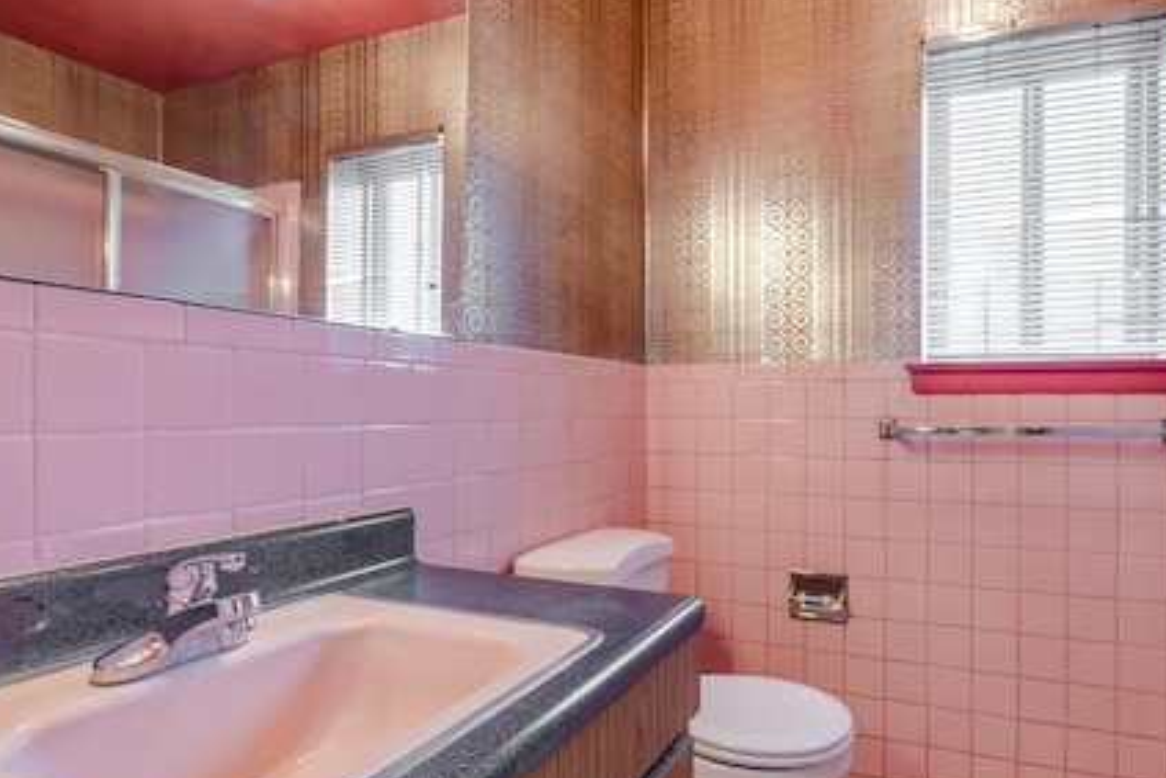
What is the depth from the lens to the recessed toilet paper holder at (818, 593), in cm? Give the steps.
Edge pixels: (787, 597), (849, 597)
Physical size across the view ~ 16.8 cm
Apparent size = 849 - 787 = 62 px
Focal length ~ 730 px
Depth = focal length * physical size / apparent size = 730 * 16.8 / 62 = 197.8 cm
